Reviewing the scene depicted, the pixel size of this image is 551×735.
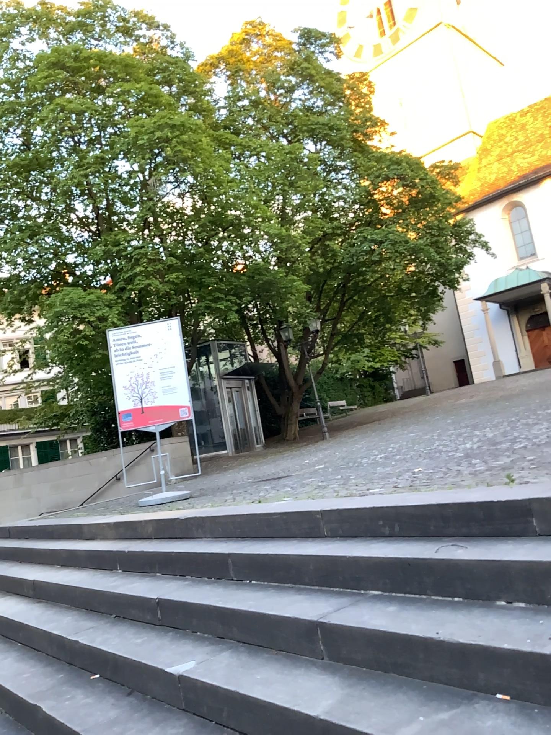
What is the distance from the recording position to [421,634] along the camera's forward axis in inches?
75.0

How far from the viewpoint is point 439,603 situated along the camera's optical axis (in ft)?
7.02

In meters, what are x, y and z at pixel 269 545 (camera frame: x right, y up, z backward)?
(-0.02, -1.02, -3.31)

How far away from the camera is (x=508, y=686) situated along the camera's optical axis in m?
1.70

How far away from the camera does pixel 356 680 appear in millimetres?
2006

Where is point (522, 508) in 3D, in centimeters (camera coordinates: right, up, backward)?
(97, -58, -235)

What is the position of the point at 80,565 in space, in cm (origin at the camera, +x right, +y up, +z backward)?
(-141, -150, -441)

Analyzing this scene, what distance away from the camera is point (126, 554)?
426 cm

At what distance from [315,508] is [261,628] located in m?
0.83

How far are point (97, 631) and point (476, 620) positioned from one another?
2.24m

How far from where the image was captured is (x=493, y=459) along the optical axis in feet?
13.0

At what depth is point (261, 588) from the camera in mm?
2867

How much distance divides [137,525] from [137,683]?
6.32 ft

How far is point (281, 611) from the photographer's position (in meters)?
2.49

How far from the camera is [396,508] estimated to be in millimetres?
2834
